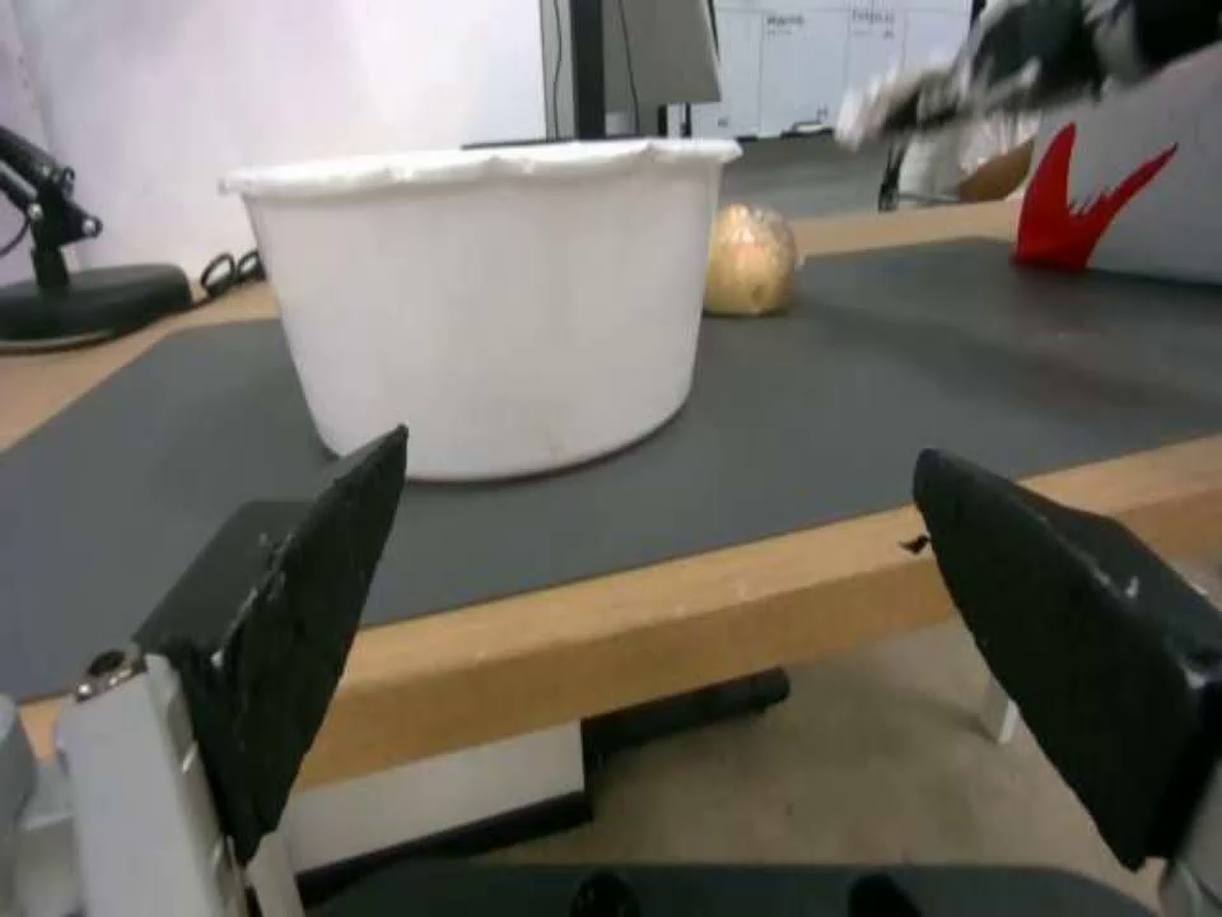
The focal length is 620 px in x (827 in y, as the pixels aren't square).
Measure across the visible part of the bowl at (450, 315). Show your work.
Physical span: about 17.3 cm
Opposite edges: (284, 326), (702, 300)
Span in the image = sqrt((702 - 284)^2 + (326 - 300)^2) = 419 px
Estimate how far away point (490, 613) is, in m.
0.189
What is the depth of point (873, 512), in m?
0.221
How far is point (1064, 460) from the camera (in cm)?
24.3
